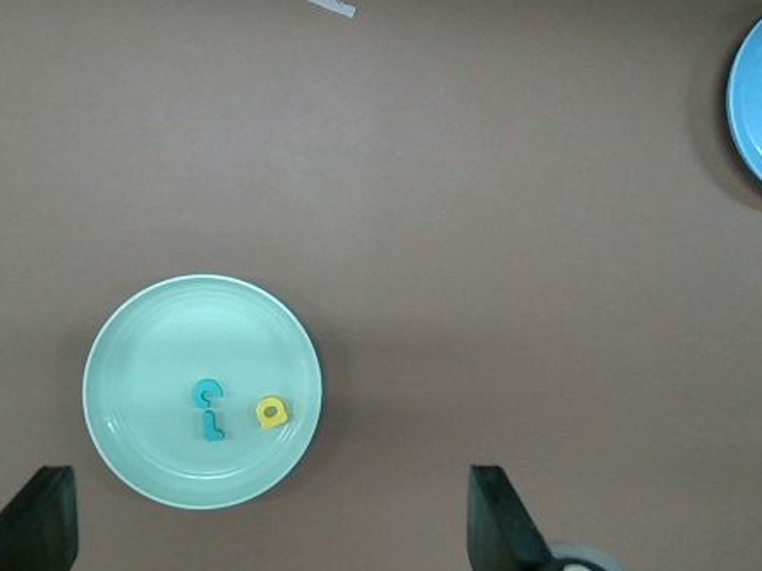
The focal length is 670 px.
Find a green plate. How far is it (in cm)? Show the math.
Pixel: (191, 331)
Edges: (118, 475), (286, 308)
Size in pixels = √((286 − 118)² + (475 − 308)²) = 237 px
Actual size ≈ 19.8 cm
Distance from the camera = focal length × actual size / size in pixels = 670 × 19.8 / 237 = 56.0 cm
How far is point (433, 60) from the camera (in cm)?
58.6
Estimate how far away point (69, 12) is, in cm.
56.8
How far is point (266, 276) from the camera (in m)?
0.581
